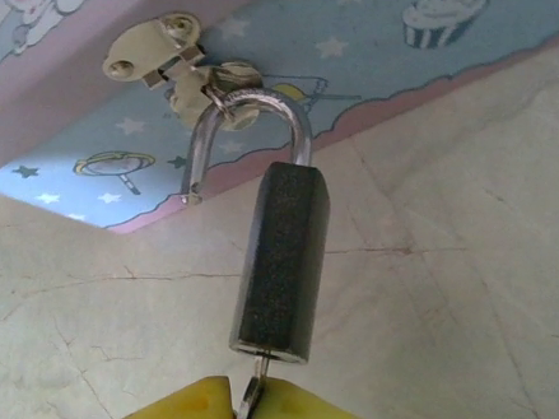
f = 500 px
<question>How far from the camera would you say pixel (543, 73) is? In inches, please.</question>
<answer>4.8 inches.</answer>
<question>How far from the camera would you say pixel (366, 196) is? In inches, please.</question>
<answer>5.3 inches.</answer>
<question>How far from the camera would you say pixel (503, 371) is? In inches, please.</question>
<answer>4.2 inches.</answer>
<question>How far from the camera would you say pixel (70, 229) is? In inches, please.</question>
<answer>7.9 inches.</answer>
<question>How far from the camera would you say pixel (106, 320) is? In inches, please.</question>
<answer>6.8 inches.</answer>
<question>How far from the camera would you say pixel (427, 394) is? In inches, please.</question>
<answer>4.5 inches.</answer>
